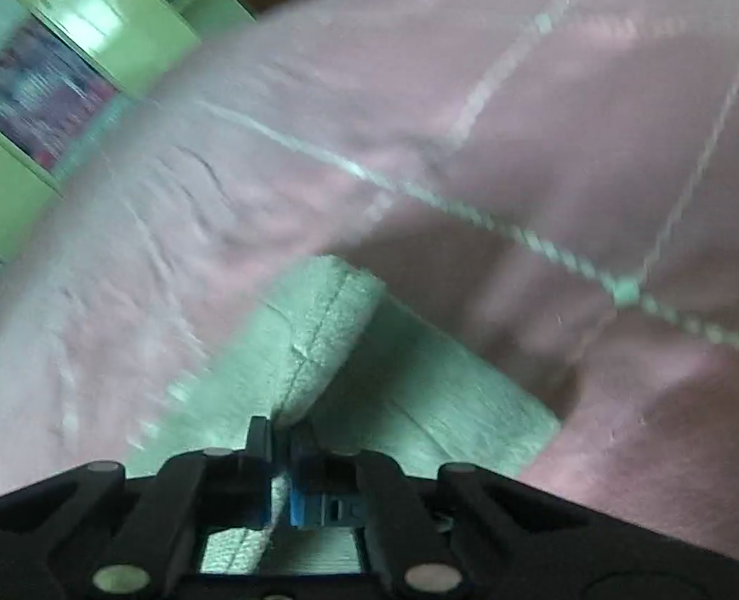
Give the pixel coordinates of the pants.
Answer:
[329, 333]

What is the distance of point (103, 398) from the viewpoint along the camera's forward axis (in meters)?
0.332

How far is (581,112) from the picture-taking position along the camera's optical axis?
23.4cm

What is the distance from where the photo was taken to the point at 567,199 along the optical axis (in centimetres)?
21.0

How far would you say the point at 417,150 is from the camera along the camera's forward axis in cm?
28.4

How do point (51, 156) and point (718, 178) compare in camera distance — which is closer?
point (718, 178)

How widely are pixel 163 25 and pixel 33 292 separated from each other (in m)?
1.417

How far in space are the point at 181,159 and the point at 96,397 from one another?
0.966 ft

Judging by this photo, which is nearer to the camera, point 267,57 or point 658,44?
point 658,44

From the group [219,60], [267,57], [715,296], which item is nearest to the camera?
[715,296]

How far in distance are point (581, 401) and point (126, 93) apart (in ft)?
6.371

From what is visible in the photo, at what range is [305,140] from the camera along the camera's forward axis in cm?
36.4

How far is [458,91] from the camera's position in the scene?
291mm

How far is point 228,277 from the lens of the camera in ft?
1.047

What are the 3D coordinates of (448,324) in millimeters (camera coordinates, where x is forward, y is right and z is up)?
(210, 32, -10)

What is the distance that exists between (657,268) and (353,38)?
0.352 m

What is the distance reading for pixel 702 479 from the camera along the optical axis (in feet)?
0.398

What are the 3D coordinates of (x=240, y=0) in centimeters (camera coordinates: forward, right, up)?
(223.2, -57.6, 147.3)
